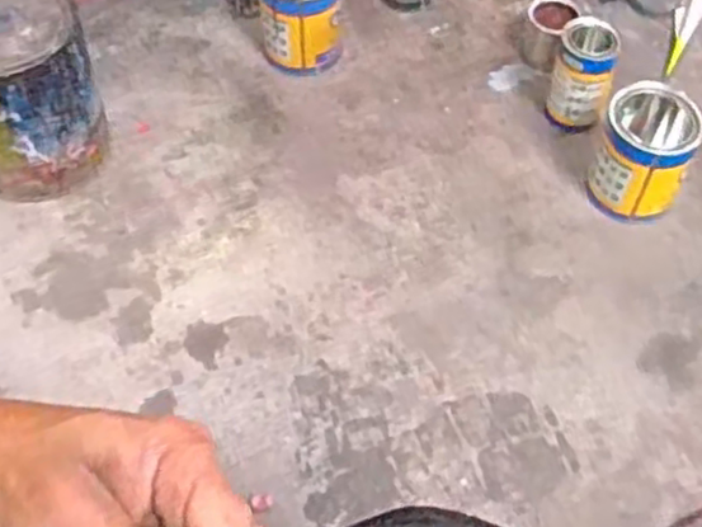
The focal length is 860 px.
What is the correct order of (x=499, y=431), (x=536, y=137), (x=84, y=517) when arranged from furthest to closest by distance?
(x=536, y=137) > (x=499, y=431) > (x=84, y=517)

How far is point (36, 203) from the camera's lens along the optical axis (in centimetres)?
99.3

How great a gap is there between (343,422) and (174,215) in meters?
0.31

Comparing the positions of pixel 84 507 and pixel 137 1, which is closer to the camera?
pixel 84 507

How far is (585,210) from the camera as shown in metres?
1.00

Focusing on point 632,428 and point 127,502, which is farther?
point 632,428

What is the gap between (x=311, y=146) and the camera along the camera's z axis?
1051mm

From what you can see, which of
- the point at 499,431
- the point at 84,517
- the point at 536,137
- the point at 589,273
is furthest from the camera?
the point at 536,137

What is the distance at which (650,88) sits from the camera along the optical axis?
0.93m

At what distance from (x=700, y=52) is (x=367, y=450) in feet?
2.52

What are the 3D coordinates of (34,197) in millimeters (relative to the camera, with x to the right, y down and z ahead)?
(-357, -77, 998)

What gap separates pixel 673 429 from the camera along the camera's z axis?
0.87 metres

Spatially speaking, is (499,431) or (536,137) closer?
(499,431)

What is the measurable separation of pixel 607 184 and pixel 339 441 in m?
0.41

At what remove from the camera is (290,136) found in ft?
3.48

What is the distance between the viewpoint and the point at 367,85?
1.10 meters

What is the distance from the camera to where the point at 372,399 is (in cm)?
87.5

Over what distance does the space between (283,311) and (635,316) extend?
0.38m

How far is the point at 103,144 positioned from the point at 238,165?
0.505 ft

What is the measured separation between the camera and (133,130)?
105.9cm

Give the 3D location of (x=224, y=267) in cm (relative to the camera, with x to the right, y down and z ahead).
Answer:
(-13.8, 0.2, 96.1)

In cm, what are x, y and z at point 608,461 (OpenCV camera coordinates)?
(25.1, 19.1, 85.1)

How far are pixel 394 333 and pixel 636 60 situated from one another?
22.48 inches
